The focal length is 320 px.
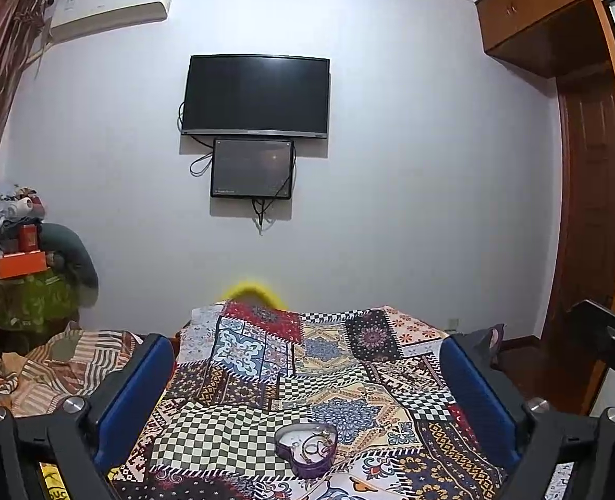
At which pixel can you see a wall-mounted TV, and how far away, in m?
(255, 96), 1.447 m

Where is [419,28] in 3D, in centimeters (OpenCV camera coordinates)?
(68.7, -134.7, 153.1)

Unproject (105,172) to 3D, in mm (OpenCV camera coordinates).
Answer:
(-1106, -422, 1470)

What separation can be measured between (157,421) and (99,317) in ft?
4.730

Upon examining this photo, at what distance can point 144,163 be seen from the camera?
1496 mm

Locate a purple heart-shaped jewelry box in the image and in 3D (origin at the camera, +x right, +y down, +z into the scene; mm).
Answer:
(307, 448), at (0, 306, 427)

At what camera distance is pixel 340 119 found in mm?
1579

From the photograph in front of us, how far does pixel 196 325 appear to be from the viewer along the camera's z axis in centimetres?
80.7

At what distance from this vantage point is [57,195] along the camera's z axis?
143.9 cm

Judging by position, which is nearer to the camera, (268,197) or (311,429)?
(311,429)

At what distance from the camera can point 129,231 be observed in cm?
153.8

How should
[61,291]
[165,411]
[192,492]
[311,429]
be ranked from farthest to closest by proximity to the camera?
1. [61,291]
2. [165,411]
3. [311,429]
4. [192,492]

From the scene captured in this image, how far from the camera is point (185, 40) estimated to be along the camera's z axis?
1408 mm

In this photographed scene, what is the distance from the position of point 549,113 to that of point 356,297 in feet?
6.528

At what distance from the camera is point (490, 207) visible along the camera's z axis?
5.753ft

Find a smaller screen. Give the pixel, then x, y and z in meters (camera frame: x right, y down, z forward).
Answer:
(253,168), at (-0.262, -0.392, 1.499)

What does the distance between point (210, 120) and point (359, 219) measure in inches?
36.14

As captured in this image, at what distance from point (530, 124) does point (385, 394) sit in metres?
2.131

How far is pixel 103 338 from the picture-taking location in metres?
0.991

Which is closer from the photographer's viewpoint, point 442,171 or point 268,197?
point 268,197
